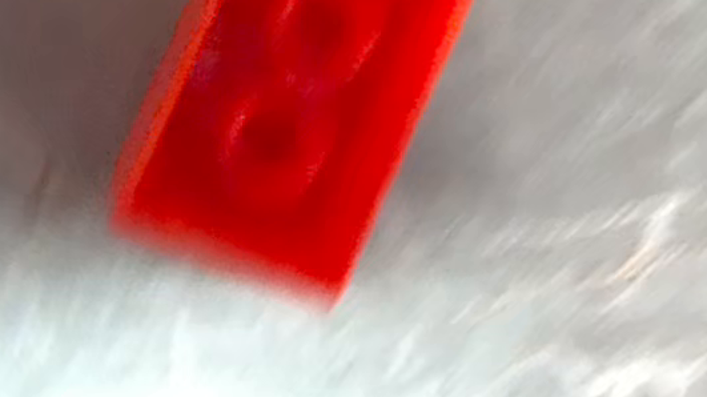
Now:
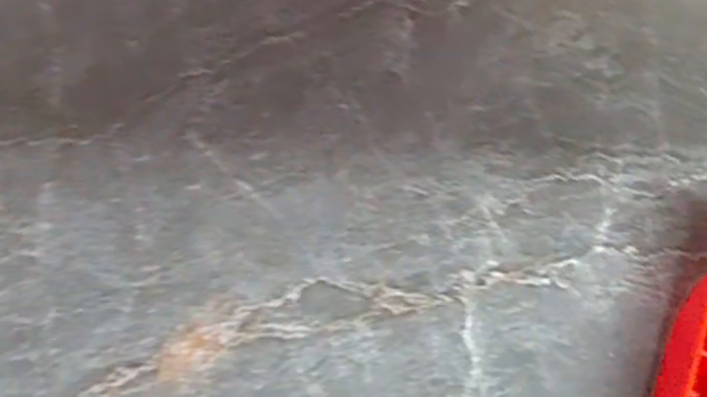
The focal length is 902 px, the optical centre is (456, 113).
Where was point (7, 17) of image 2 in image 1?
out of view
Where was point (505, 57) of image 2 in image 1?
out of view
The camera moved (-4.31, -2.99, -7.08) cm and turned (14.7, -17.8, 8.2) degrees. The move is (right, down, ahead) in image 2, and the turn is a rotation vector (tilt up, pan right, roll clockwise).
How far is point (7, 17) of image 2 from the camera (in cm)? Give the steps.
Same point in image 1: out of view, so can't triangulate
Estimated depth ≈ 20.4 cm
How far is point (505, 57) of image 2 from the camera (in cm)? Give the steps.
Same point in image 1: out of view, so can't triangulate
Estimated depth ≈ 21.3 cm
